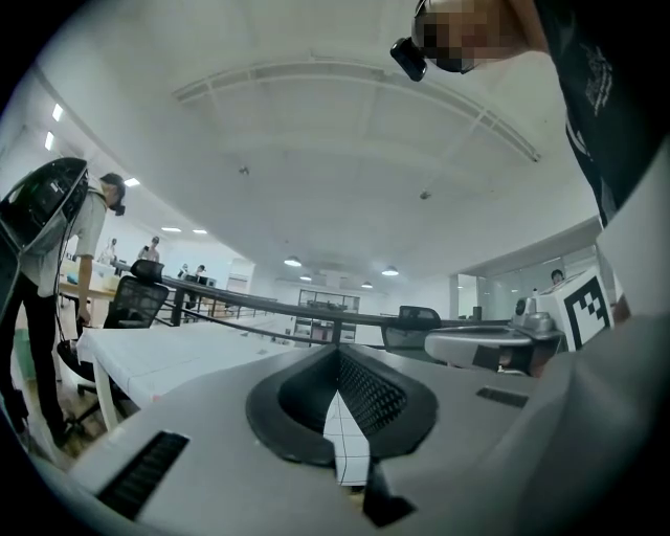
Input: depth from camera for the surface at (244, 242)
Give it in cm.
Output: The depth of the surface at (244, 242) is 430.0 cm.
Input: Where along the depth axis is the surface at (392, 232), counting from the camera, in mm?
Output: Looking through the camera, the surface at (392, 232) is about 4619 mm away.
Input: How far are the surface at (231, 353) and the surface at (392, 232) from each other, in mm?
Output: From the surface at (231, 353) to the surface at (392, 232) it is 4775 mm.
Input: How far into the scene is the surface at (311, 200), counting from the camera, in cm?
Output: The z-distance from the camera to the surface at (311, 200) is 382.4 cm.
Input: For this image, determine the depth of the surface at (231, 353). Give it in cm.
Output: The surface at (231, 353) appears at a camera distance of 61.7 cm.
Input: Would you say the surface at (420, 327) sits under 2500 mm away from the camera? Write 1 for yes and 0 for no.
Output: 1
